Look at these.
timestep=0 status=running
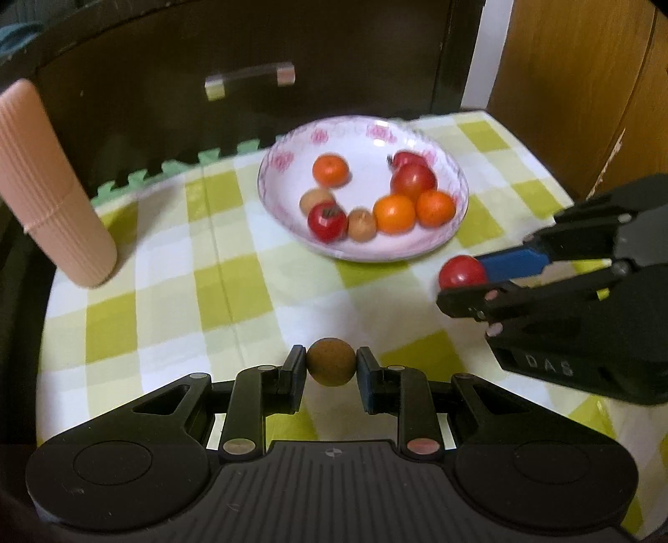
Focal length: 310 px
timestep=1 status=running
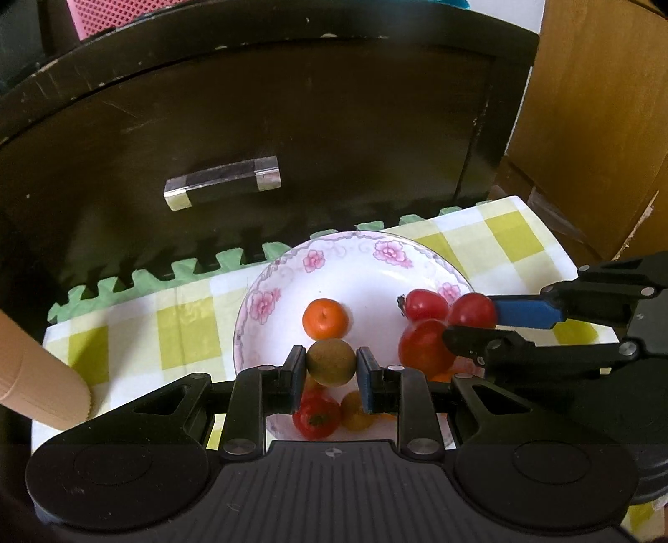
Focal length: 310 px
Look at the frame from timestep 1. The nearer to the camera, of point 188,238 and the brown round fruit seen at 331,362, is the brown round fruit seen at 331,362.
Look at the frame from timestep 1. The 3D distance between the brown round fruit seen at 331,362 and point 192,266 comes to 0.193m.
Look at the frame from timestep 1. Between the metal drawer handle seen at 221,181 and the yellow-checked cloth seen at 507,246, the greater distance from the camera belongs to the yellow-checked cloth.
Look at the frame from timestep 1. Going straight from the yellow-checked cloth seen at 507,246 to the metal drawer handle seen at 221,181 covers 0.276m.
